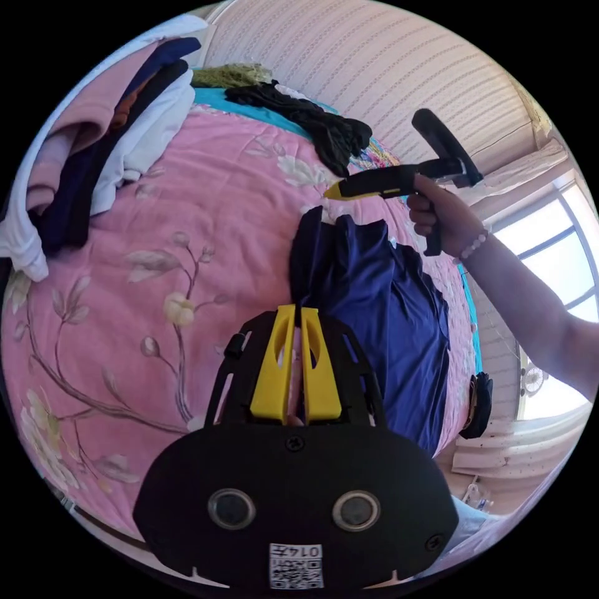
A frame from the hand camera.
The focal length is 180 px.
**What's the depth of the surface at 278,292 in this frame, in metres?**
0.197

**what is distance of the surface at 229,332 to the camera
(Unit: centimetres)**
15.5

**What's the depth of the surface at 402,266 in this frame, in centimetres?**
38.0

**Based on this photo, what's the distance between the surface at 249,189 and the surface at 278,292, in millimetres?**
163

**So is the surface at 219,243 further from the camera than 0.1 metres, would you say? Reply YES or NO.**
YES

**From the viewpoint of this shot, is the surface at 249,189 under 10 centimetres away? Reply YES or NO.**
NO

